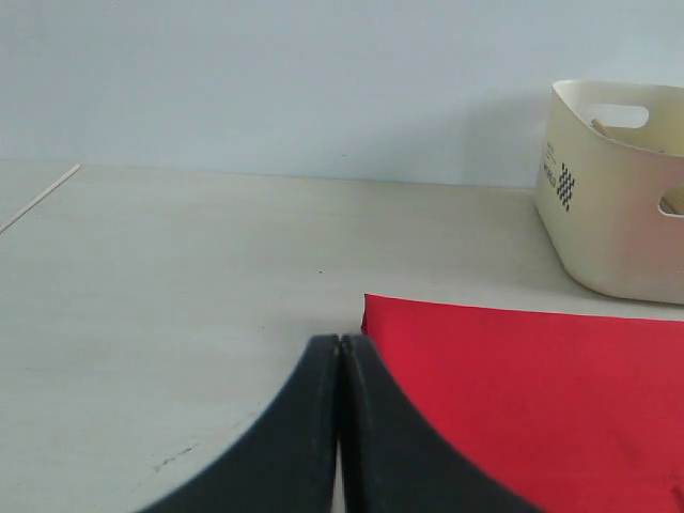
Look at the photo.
what depth is the bin near 615,192 at
No need to be exact. 43 cm
what depth is the red cloth near 534,386 at
No need to be exact. 35 cm
what depth is the spot at pixel 51,268 at
No need to be exact. 48 cm
what depth is the spot at pixel 506,98 at
No need to be exact. 61 cm
what depth is the spot at pixel 259,103 at
No need to be exact. 63 cm
what depth is the spot at pixel 390,347 at
No need to be exact. 38 cm
